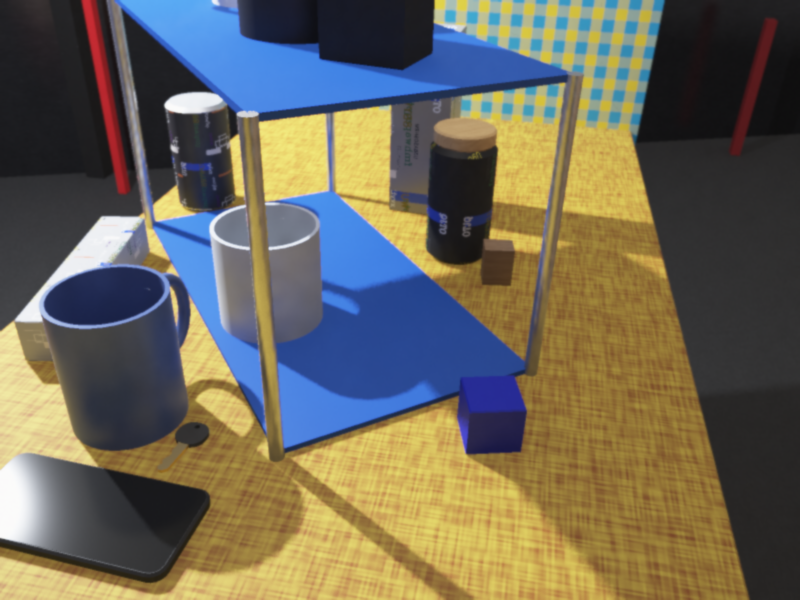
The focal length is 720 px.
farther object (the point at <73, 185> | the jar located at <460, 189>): The point at <73, 185>
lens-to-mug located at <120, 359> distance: 46.5 cm
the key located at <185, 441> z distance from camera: 50.6 cm
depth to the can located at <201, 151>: 79.7 cm
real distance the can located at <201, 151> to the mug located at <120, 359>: 39.1 cm
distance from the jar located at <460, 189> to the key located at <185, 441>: 34.9 cm
